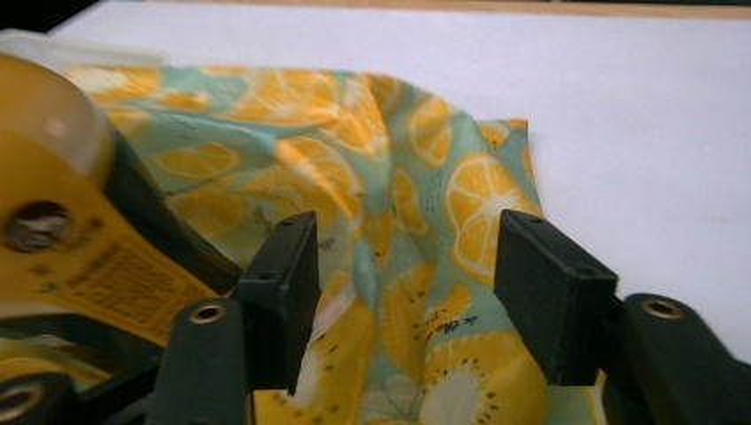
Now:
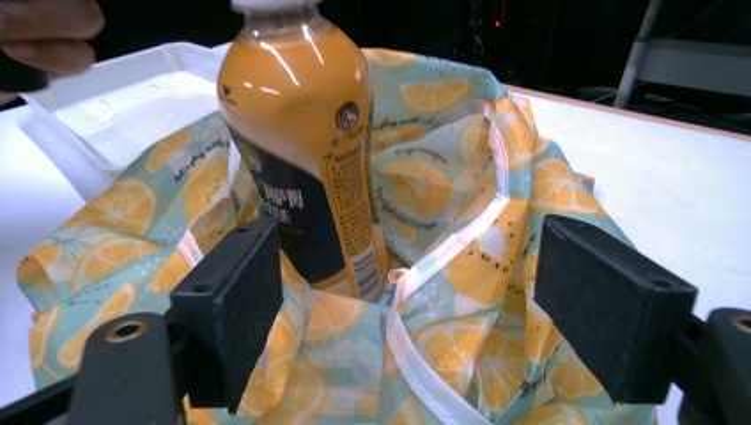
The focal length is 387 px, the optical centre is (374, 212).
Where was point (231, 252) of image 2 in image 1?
on the gripper
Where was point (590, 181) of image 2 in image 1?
[522, 125]
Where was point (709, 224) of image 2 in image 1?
[671, 153]
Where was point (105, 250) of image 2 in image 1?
out of view
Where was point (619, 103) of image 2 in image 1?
out of view
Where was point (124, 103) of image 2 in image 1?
out of view
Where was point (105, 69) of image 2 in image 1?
out of view
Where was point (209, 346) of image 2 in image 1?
on the gripper
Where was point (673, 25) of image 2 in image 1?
out of view
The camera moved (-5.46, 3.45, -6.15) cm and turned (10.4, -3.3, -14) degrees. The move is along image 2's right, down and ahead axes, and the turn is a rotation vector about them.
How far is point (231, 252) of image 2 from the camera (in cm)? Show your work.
Match in image 1: it moves with the camera, so can't triangulate
Depth by eye ≈ 7.9 cm
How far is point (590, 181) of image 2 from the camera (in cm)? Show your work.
Match in image 1: (522, 125)
Lens distortion: small
Without the rotation = (522, 125) rotated by (-10.4, 3.3, 14) degrees = (554, 236)
Parallax in y = 236 - 181 = 55 px
Pixels from centre = 236 - 212 = 24 px
Depth = (focal length × move down - pixels from centre × move ahead) / parallax = (387 × 3.45 - 24 × (-6.15)) / 55 = (1335.15 - (-147.6)) / 55 = 1482.75 / 55 = 27.0 cm
